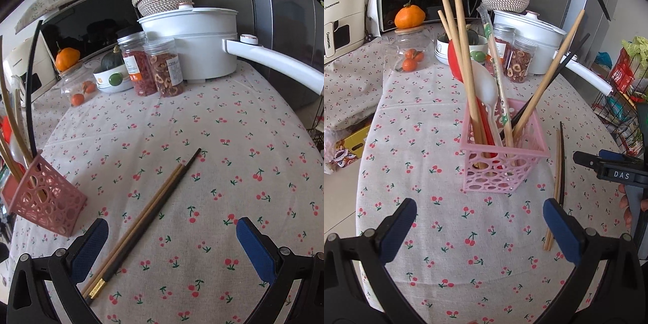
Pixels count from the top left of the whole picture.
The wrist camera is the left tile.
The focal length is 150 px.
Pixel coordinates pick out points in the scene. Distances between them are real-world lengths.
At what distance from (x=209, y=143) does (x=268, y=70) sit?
1.389ft

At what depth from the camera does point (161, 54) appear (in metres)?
0.22

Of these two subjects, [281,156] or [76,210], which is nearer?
[281,156]

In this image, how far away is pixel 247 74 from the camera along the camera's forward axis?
0.30 meters

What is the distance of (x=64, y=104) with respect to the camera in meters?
0.52

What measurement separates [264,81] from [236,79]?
0.07m

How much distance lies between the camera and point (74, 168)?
242 mm

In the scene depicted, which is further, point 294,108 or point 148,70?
point 294,108

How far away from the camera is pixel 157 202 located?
0.537 ft

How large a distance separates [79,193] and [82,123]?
20.7 centimetres

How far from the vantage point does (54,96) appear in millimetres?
480

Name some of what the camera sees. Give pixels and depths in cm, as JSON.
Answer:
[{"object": "pink perforated basket", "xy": [47, 199], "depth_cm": 13.6}, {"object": "squash", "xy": [111, 61], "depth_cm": 32.0}, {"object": "long handle", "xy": [274, 62], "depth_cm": 16.1}]

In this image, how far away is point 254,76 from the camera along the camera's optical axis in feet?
0.96

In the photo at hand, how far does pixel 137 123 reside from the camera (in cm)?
26.4

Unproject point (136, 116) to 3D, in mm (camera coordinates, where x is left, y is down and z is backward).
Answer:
(49, -85, -278)

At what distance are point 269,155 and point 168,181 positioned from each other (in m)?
0.14

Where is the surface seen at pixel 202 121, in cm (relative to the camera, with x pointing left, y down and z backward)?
(-6.3, -6.5, -23.0)

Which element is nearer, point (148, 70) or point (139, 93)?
point (148, 70)
